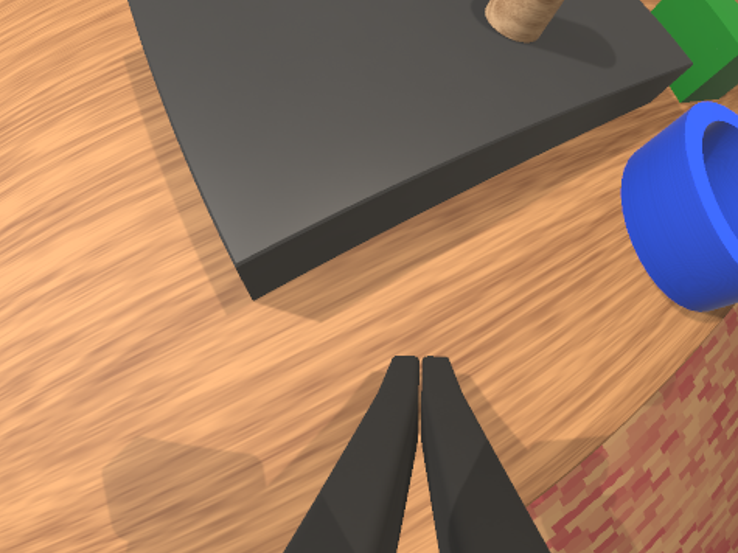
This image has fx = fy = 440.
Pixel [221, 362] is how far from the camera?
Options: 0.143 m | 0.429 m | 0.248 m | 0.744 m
0.143 m
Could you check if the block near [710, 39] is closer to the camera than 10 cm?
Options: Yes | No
No
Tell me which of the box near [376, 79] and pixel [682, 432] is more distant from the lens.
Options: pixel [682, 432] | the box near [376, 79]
pixel [682, 432]
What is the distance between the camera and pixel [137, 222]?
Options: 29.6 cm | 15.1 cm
15.1 cm
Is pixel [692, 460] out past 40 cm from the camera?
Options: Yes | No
Yes
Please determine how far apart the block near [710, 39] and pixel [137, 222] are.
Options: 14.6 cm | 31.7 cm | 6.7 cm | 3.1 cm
31.7 cm
